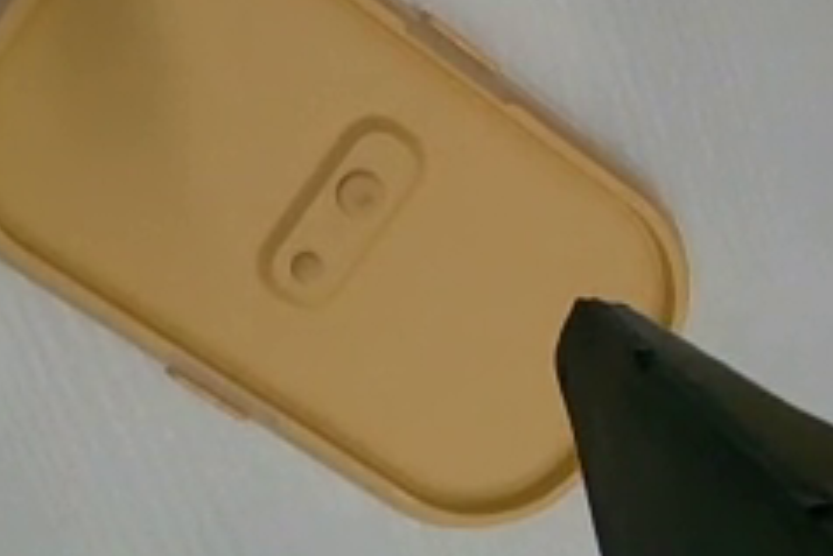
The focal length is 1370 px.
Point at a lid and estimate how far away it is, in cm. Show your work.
Position in the image: (316, 201)
Endpoints: (187, 379), (433, 22)
Apparent size = sqrt((433 - 187)^2 + (379 - 22)^2) = 434 px
Real size ≈ 10.1 cm
Distance from the camera = focal length * real size / apparent size = 1370 * 10.1 / 434 = 31.9 cm
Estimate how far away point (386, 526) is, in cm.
34.5
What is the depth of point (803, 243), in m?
0.35
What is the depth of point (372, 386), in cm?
33.0
